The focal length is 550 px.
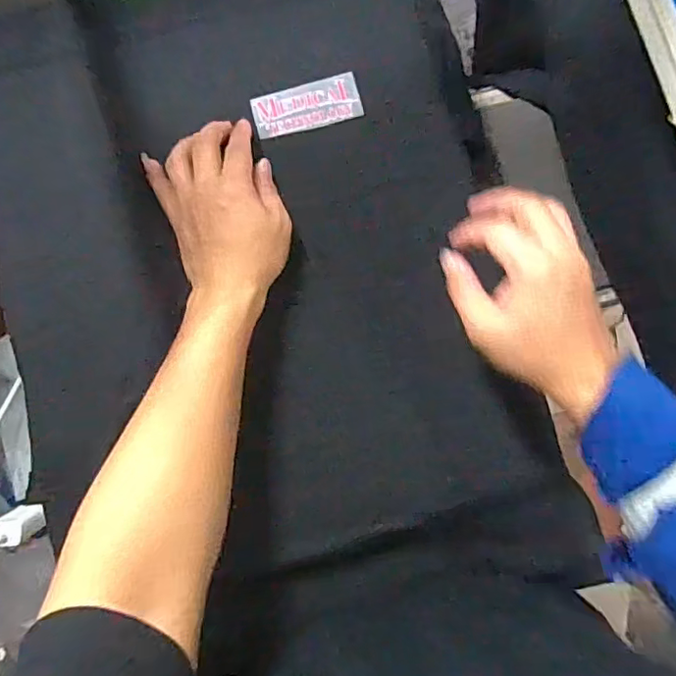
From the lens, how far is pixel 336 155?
47.4 centimetres

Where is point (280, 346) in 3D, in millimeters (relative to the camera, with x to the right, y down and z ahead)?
(-48, 7, 463)

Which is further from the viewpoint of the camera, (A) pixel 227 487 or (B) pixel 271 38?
(B) pixel 271 38

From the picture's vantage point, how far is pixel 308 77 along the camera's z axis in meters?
0.491

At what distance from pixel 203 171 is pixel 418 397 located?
25.4 centimetres

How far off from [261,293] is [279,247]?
4.0 cm

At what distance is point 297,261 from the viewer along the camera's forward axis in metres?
0.465

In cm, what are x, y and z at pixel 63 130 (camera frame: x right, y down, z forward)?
(-23.7, -17.9, 46.6)

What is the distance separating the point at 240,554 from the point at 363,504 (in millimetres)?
104

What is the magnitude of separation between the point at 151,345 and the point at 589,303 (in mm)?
345

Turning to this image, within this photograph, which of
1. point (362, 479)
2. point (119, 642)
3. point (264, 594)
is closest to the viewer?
point (119, 642)

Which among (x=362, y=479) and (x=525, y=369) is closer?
(x=525, y=369)

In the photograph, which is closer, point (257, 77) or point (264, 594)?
point (264, 594)

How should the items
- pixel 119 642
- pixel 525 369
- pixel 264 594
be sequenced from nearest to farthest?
1. pixel 119 642
2. pixel 525 369
3. pixel 264 594

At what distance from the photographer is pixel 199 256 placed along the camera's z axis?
0.419 meters

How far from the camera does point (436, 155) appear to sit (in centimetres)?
47.8

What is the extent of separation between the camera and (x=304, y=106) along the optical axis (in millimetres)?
481

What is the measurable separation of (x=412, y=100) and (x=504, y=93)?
0.154m

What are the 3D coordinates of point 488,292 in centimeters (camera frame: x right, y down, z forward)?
(10.0, -3.0, 37.3)

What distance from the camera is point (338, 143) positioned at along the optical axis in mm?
476

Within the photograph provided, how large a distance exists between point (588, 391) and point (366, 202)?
23.4cm

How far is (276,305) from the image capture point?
1.518ft

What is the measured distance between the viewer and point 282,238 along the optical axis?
1.405 feet
